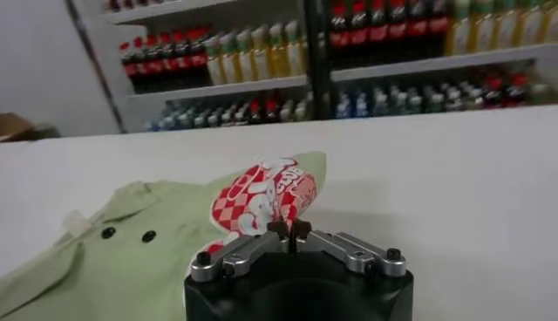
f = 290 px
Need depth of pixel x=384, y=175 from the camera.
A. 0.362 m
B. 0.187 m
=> A
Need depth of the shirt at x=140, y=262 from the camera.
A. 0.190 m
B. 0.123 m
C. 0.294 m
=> C
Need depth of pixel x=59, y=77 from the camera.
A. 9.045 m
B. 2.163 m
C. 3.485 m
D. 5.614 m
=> B
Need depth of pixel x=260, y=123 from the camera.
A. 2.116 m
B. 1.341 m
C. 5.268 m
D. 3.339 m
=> B
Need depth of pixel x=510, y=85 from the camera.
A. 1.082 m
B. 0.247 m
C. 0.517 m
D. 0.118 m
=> A
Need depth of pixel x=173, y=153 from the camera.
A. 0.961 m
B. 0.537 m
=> B
